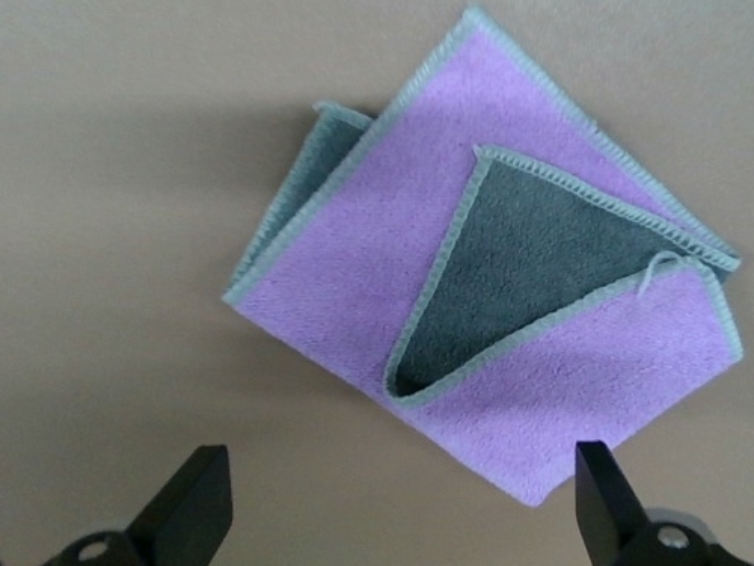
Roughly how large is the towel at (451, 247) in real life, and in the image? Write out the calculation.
True size ≈ 17.3 cm
Edge pixels: (318, 120), (639, 428)
Size in pixels = √((639 − 318)² + (428 − 120)²) = 445 px
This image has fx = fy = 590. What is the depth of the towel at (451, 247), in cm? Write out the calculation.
Depth = focal length × true size / size in pixels = 590 × 17.3 / 445 = 22.9 cm
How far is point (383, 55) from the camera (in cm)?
20.3
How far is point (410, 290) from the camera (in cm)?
22.7
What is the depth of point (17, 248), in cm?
23.1
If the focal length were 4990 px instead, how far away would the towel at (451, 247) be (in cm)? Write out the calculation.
Depth = focal length × true size / size in pixels = 4990 × 17.3 / 445 = 194.0 cm
